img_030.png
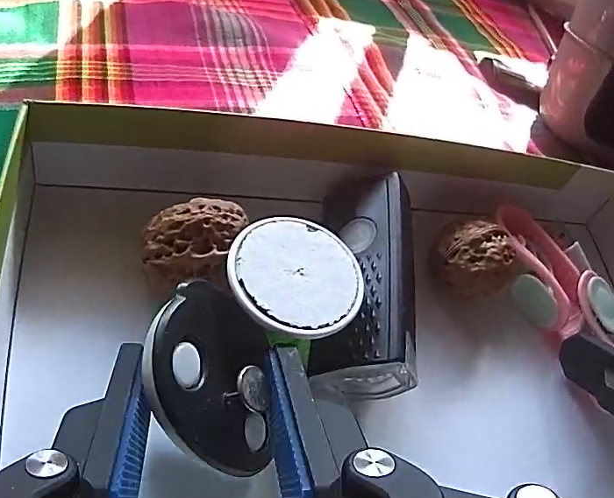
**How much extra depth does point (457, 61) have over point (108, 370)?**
approx. 16.6 cm

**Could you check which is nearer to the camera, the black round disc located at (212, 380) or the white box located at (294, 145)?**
the black round disc

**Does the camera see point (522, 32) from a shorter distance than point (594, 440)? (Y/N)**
N

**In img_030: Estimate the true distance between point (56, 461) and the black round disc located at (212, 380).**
approx. 4.2 cm

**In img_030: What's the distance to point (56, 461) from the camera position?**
approx. 7.4 cm

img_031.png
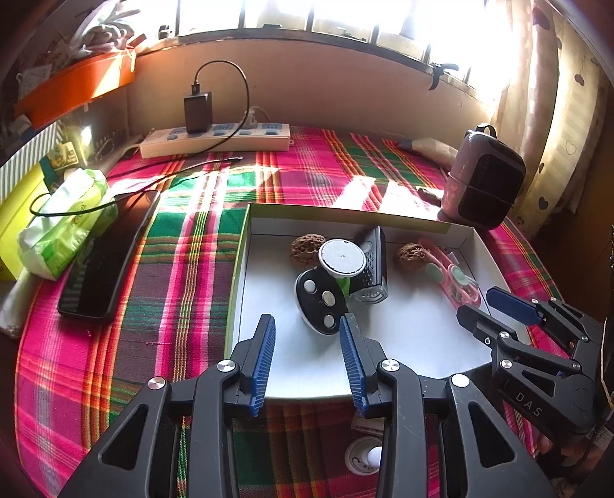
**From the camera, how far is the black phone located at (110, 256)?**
approx. 16.6 cm

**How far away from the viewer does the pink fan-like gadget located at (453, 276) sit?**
approx. 18.5 cm

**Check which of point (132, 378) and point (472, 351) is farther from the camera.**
point (472, 351)

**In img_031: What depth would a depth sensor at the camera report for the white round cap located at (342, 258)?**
approx. 16.3 cm

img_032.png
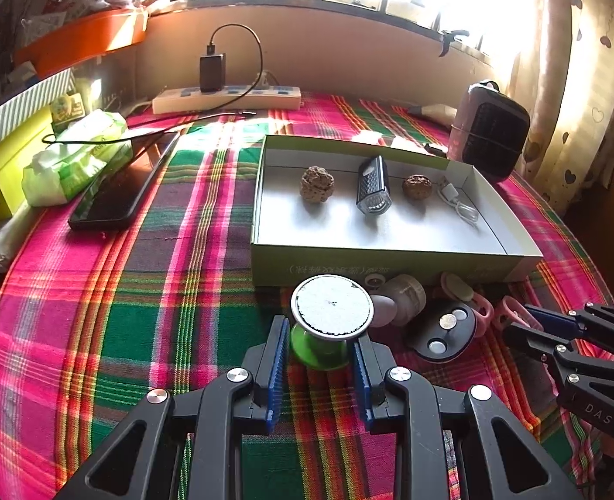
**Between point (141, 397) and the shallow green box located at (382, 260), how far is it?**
approx. 15.6 cm

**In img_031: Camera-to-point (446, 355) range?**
approx. 15.5 cm

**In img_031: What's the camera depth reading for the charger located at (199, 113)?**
approx. 28.9 cm

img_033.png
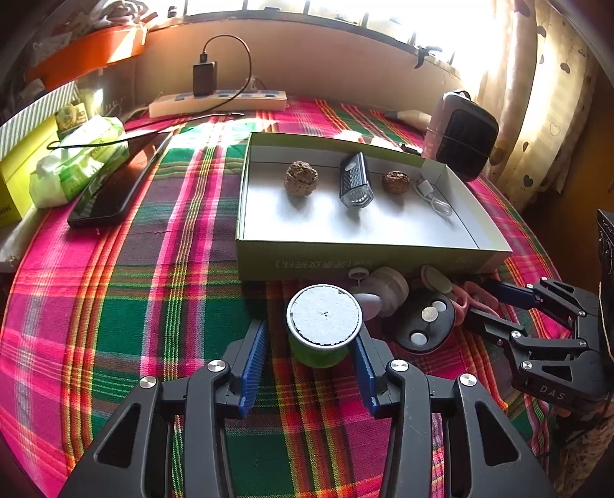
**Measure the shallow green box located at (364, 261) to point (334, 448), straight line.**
approx. 10.8 cm

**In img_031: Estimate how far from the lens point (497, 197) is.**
approx. 23.3 cm

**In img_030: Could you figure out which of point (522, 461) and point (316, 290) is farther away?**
point (522, 461)

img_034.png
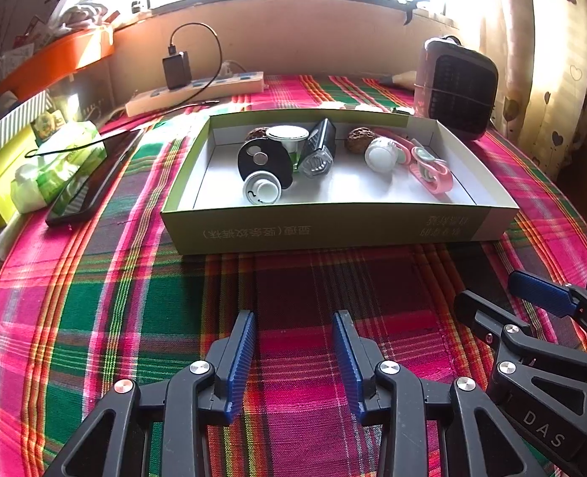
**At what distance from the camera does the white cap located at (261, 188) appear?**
approx. 16.7 cm

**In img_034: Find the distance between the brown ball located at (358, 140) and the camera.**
approx. 21.7 cm

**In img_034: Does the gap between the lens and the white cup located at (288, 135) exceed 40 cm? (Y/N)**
N

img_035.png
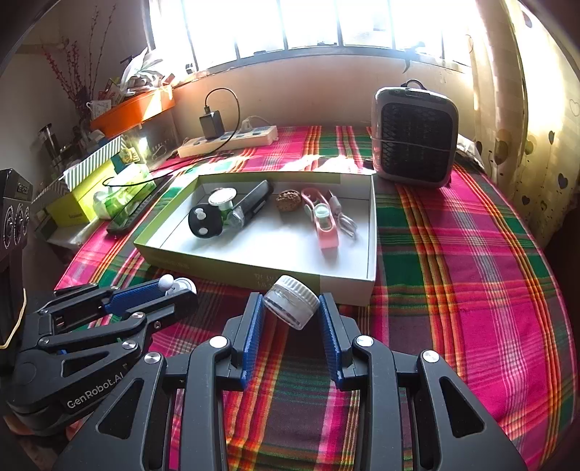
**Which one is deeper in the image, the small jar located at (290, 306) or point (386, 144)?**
point (386, 144)

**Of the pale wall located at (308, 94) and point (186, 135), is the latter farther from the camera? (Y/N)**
Y

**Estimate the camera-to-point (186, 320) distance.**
approx. 17.5 cm

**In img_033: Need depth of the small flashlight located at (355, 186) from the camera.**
approx. 18.6 cm

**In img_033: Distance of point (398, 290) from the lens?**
approx. 12.9 cm

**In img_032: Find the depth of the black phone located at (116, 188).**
approx. 20.7 cm

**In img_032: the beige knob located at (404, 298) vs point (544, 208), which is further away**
point (544, 208)

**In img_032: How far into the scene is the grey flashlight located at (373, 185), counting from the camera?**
approx. 21.3 cm

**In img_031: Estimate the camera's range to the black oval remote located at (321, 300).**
approx. 15.3 cm

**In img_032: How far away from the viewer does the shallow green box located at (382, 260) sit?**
approx. 15.0 cm

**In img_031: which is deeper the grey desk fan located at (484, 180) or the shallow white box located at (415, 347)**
the grey desk fan

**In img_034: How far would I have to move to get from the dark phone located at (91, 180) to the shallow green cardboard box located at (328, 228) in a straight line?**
approx. 27.1 cm

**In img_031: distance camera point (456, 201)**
approx. 25.9 cm

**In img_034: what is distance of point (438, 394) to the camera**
approx. 6.2 cm

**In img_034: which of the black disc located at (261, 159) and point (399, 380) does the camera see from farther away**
the black disc located at (261, 159)

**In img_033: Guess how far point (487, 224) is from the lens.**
approx. 19.4 cm

